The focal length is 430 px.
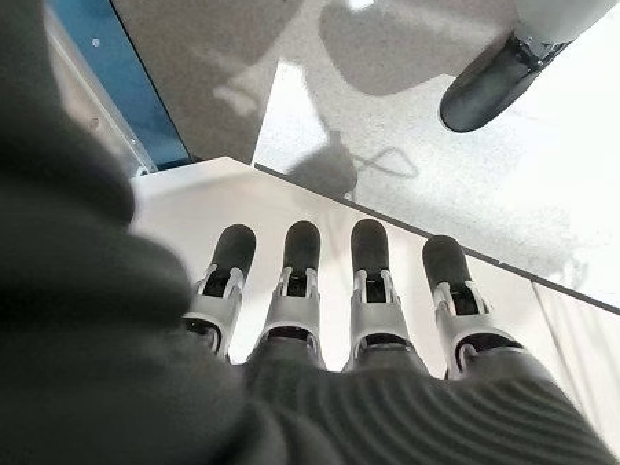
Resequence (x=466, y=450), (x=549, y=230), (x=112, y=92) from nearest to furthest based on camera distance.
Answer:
(x=466, y=450), (x=112, y=92), (x=549, y=230)

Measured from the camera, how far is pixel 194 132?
670mm

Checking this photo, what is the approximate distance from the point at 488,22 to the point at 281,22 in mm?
252

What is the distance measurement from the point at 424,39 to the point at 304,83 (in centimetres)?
16.0

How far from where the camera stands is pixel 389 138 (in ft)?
1.850

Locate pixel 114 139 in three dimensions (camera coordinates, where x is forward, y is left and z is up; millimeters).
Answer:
(394, 176, 84)

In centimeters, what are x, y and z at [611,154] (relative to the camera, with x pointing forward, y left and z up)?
(48.8, -33.4, 8.7)

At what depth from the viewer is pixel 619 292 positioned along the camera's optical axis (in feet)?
1.731

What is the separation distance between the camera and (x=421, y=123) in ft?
1.790

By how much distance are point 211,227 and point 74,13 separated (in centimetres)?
19.2

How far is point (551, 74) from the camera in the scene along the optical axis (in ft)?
1.581

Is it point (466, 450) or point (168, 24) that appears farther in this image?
point (168, 24)

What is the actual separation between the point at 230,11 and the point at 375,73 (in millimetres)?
214

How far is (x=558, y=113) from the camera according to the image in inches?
19.35

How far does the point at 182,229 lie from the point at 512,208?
15.50 inches

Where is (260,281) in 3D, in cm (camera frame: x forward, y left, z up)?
(33.3, 3.8, -3.8)

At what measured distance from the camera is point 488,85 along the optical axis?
481 mm

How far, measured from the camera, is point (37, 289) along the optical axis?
0.161 feet

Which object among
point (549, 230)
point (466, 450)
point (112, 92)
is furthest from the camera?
point (549, 230)

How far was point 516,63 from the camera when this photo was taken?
1.484 feet

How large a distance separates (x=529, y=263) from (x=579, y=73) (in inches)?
8.91

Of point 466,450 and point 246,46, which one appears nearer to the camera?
point 466,450
